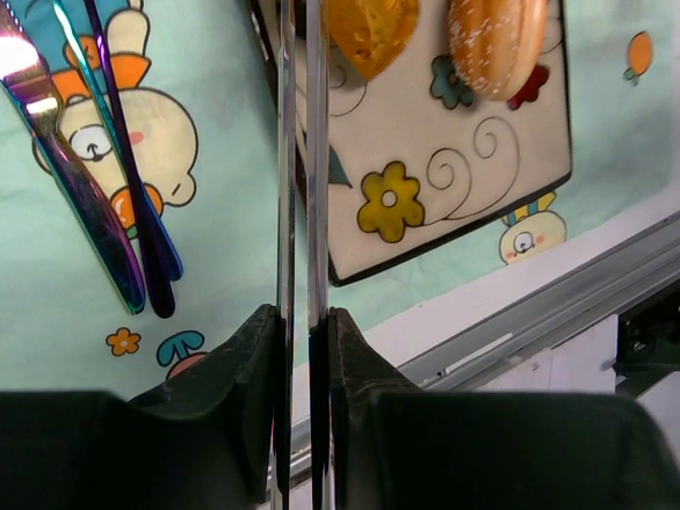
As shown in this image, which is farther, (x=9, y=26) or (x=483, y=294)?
(x=483, y=294)

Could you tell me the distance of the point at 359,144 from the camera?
263mm

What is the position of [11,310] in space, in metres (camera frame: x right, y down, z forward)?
(-0.153, 0.026, 0.203)

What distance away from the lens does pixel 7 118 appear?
190 millimetres

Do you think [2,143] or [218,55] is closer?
[2,143]

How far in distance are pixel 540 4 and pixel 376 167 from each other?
11.7 cm

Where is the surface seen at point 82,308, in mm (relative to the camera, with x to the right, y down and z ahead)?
(-127, 27, 218)

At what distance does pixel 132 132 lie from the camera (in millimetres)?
214

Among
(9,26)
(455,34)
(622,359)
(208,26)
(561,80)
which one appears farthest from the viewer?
(622,359)

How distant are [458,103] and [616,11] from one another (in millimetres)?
179

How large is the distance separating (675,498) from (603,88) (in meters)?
0.418

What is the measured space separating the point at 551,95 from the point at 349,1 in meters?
0.189

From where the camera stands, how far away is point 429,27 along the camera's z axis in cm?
27.4

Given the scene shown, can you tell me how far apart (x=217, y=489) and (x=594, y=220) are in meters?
0.409

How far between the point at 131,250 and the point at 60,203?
0.038 m

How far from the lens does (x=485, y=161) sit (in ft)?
1.024

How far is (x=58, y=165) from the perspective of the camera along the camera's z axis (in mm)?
202

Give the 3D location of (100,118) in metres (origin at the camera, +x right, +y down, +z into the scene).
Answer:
(-0.111, -0.063, 0.206)

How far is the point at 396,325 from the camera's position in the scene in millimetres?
316

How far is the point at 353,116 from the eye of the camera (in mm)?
258

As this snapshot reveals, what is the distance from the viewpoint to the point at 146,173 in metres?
0.221

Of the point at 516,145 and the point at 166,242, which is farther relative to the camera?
the point at 516,145

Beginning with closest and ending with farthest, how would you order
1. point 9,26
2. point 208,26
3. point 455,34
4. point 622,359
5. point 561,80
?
point 9,26, point 208,26, point 455,34, point 561,80, point 622,359
